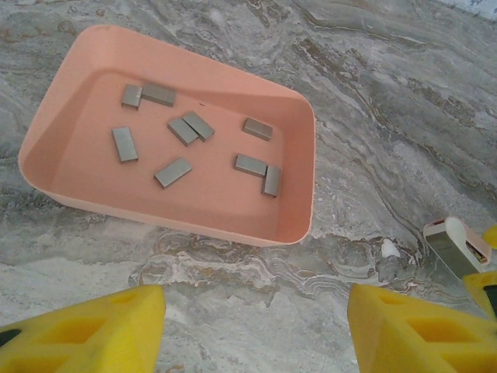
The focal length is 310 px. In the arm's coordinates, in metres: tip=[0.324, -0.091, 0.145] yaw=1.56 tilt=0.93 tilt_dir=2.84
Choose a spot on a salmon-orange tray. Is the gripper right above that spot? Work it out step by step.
Salmon-orange tray: at (299, 167)
Where the gripper would land: (187, 315)
Error right in the image ≈ 0.076 m
Error up in the image ≈ 0.112 m
Image right, in the arm's axes = (cos(yaw), sin(yaw)) = (cos(1.56), sin(1.56)) = (0.011, 1.000)
Image up, in the arm's axes = (-sin(yaw), cos(yaw)) = (-1.000, 0.011)
Move = error right × image right + error up × image up = 0.076 × (0.011, 1.000) + 0.112 × (-1.000, 0.011) = (-0.111, 0.077) m
New position = tip + move = (0.324, -0.091) + (-0.111, 0.077) = (0.213, -0.014) m
Distance to move = √((-0.111)² + 0.077²) = 0.135 m
Lined up (within 0.02 m)? 0.135 ≥ 0.02, so no
